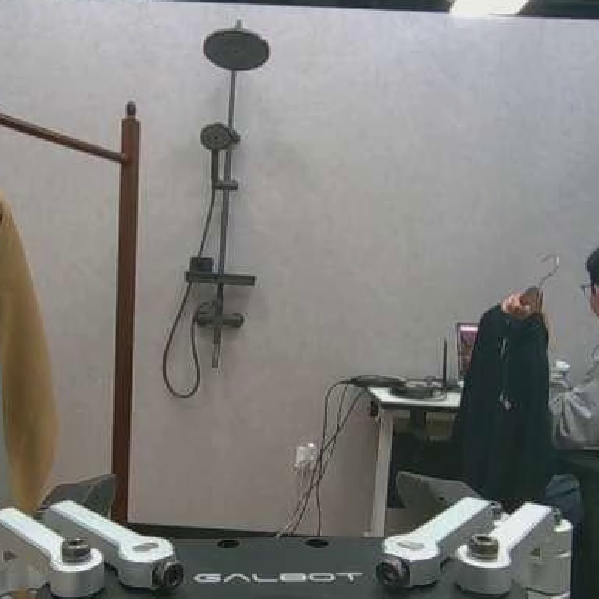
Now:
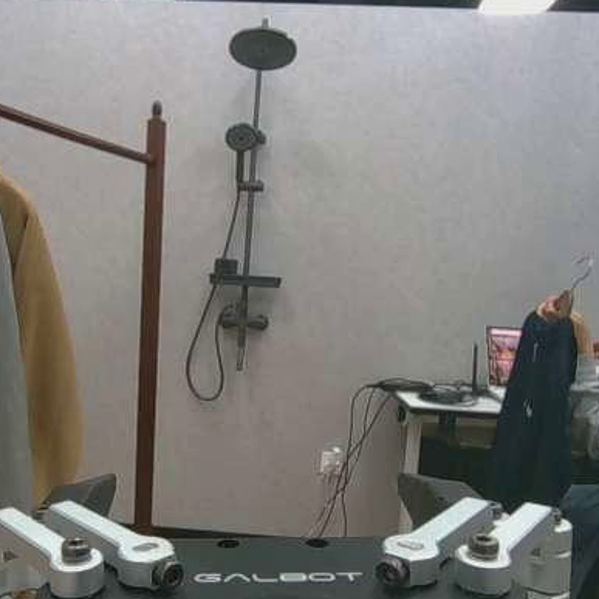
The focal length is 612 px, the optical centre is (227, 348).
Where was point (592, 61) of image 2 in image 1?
[556, 65]
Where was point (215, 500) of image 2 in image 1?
[192, 496]
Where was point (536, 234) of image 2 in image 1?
[503, 233]
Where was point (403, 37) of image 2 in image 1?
[374, 40]
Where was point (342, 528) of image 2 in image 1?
[317, 523]
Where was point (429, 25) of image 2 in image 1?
[400, 28]
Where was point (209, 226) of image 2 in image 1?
[185, 225]
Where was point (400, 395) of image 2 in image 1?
[372, 391]
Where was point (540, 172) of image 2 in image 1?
[508, 173]
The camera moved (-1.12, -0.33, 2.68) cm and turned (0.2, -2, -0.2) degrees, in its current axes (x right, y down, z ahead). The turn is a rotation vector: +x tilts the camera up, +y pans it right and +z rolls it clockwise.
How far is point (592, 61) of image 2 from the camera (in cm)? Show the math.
In image 1: (556, 65)
Lens distortion: small
Without the rotation = (556, 65) rotated by (-0.2, 2, 0.2) degrees = (585, 63)
Disparity in x = 585 - 592 = -7 px, too small to triangulate
Depth by eye ≈ 229.9 cm
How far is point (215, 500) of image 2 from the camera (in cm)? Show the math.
In image 1: (192, 496)
Lens distortion: small
Without the rotation = (192, 496) rotated by (-0.2, 2, 0.2) degrees = (213, 498)
Disparity in x = 213 - 215 = -2 px, too small to triangulate
Depth by eye ≈ 258.3 cm
